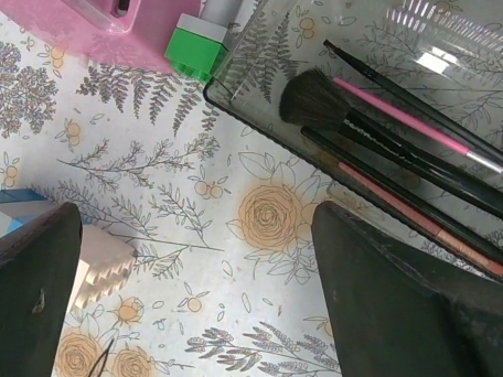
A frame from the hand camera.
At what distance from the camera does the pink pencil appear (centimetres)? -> 27.7
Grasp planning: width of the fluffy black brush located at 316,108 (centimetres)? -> 3.9
